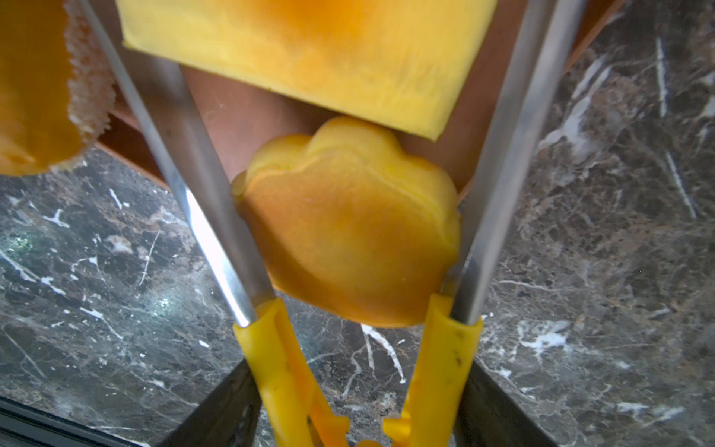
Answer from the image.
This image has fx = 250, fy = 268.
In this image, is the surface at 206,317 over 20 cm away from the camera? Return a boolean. false
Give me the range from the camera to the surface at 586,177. 12.2 cm
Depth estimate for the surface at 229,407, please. 6.9 cm
